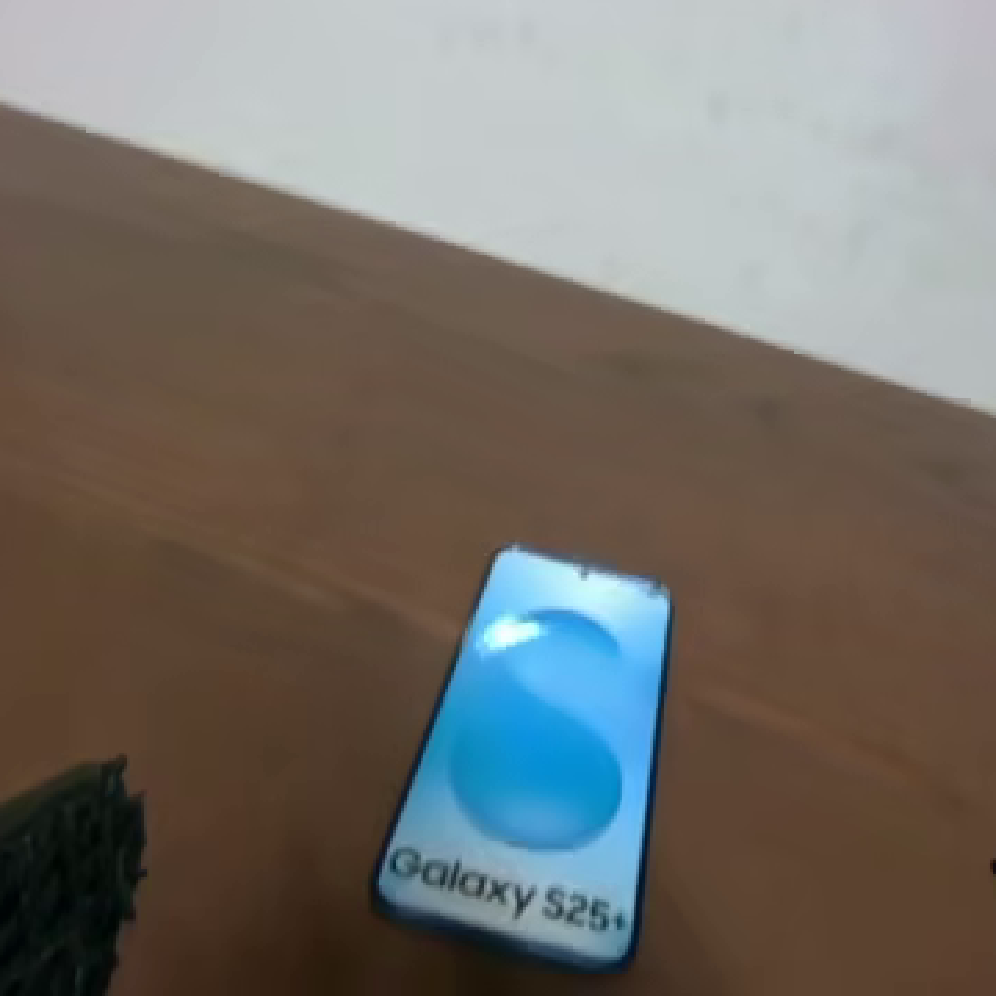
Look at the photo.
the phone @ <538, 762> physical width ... 7cm
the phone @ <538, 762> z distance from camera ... 29cm
